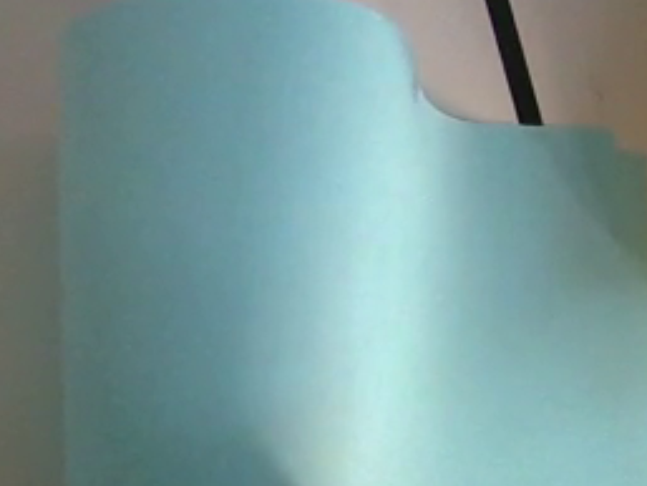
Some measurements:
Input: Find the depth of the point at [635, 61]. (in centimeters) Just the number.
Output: 14.1
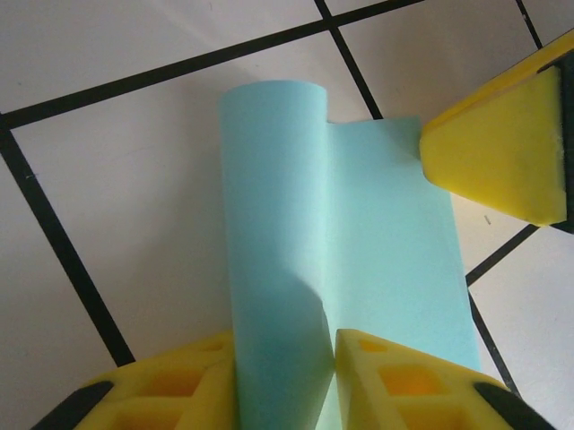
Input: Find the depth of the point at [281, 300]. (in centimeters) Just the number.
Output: 7.5
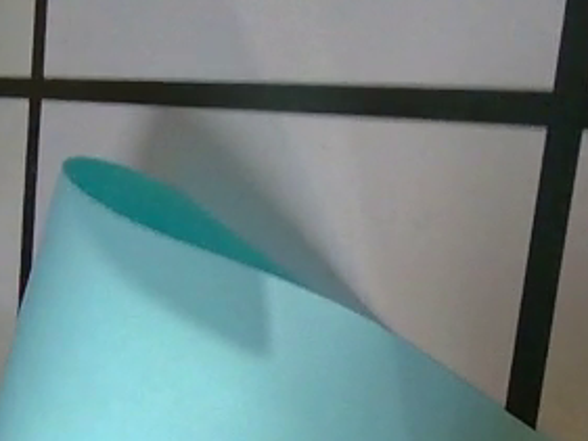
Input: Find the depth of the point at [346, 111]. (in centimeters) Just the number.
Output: 10.4
